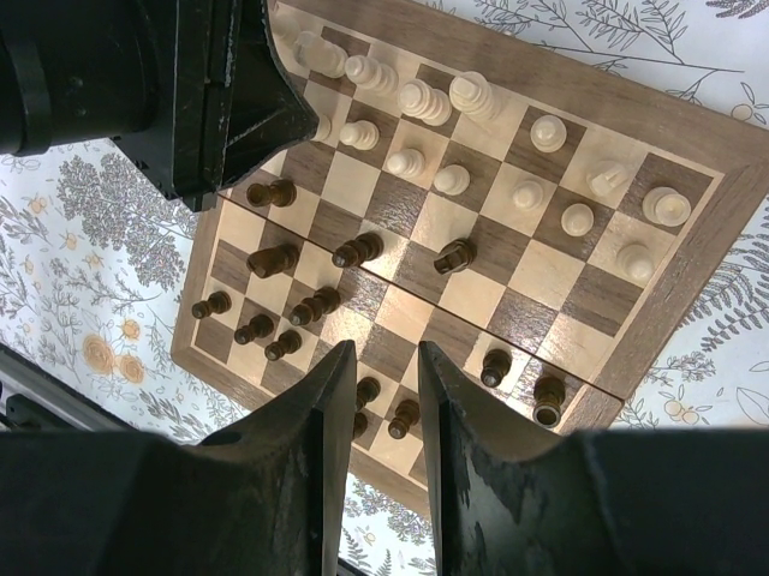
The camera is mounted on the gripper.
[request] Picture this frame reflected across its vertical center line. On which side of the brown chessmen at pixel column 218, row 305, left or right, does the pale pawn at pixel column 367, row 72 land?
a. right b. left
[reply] b. left
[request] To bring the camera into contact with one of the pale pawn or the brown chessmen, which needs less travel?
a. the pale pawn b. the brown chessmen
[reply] a. the pale pawn
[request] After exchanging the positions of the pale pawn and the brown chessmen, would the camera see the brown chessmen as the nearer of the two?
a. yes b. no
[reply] a. yes
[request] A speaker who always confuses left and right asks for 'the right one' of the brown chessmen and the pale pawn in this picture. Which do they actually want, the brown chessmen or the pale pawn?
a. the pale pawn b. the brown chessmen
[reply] b. the brown chessmen
